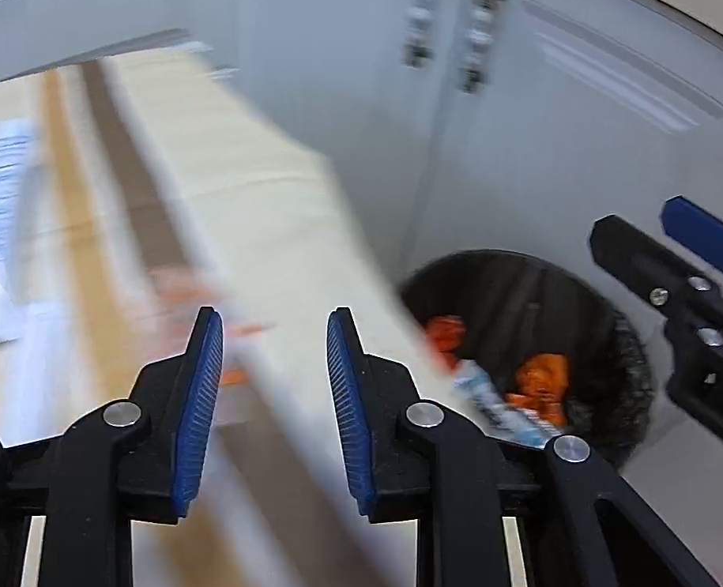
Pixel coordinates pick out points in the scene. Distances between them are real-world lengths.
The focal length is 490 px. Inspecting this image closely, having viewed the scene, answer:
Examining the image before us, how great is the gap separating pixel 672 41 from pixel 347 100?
446 millimetres

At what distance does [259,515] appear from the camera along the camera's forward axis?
0.148m

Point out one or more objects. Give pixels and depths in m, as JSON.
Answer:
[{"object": "striped tablecloth", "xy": [259, 166], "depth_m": 0.261}]

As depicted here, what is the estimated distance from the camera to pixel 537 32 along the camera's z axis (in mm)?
392

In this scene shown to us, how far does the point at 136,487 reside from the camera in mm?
64

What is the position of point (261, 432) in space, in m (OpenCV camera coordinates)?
(-0.034, 0.050, 0.167)

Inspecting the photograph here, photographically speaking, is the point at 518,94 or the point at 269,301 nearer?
the point at 269,301

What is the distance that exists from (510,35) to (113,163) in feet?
1.250

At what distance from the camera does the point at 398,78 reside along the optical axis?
1.797 ft

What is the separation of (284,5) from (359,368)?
0.691 m

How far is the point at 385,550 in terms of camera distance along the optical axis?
0.147 m

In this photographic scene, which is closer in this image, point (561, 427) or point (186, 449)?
point (186, 449)

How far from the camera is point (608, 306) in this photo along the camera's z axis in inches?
18.43

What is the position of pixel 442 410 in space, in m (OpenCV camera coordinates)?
(0.015, 0.022, 0.087)

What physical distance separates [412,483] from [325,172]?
9.24 inches

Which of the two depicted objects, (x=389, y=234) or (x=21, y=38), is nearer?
(x=21, y=38)

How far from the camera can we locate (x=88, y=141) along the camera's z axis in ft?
0.838

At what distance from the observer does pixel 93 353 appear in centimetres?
17.2
